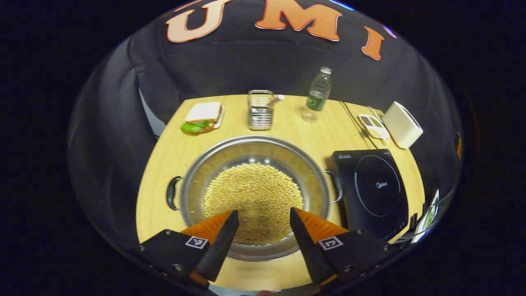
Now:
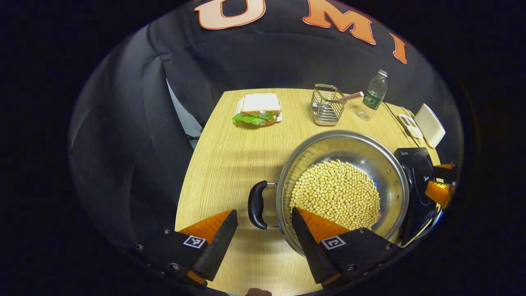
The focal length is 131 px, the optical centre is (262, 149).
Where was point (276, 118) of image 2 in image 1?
[213, 125]
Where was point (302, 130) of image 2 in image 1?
[234, 135]
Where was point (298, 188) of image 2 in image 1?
[213, 185]
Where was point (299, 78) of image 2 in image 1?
[252, 83]
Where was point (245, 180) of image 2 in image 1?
hidden
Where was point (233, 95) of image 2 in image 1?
[189, 103]
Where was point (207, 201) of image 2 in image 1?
[156, 192]
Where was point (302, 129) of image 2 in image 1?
[235, 134]
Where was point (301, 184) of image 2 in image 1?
[216, 182]
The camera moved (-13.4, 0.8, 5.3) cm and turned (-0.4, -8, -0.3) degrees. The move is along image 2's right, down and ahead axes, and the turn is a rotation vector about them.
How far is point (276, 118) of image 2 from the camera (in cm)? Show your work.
In image 1: (213, 125)
Lens distortion: too large to triangulate
Estimated depth ~ 34.1 cm
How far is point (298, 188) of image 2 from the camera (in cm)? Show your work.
In image 1: (213, 185)
Lens distortion: too large to triangulate
Estimated depth ~ 22.3 cm
